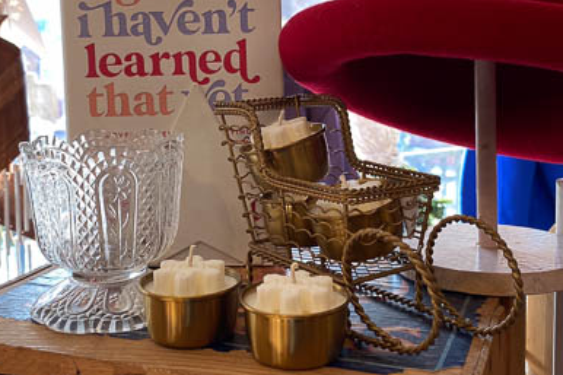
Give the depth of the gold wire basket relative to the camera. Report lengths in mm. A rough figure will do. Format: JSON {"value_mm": 694}
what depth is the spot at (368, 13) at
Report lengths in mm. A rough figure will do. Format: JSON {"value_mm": 709}
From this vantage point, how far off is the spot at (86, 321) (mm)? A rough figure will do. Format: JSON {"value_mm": 717}
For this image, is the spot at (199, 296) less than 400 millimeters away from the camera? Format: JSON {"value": false}
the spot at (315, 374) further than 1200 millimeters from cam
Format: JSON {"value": false}
